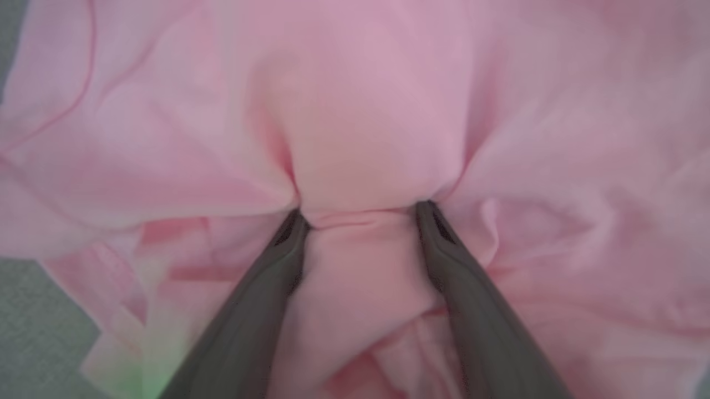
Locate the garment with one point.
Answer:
(360, 110)

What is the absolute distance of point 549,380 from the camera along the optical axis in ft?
0.161

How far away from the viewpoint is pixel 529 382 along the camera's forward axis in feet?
0.162
